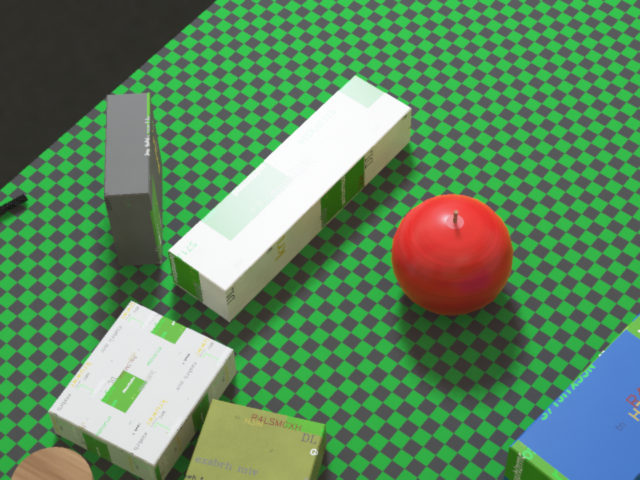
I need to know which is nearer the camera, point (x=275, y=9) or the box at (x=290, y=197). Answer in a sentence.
That's the box at (x=290, y=197).
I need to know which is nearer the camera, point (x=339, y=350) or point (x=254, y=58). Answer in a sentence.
That's point (x=339, y=350).
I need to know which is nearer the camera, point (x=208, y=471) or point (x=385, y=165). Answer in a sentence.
That's point (x=208, y=471).
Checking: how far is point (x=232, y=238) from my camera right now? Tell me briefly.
About 0.925 m.
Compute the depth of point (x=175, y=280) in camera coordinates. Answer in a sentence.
It's about 0.944 m away.
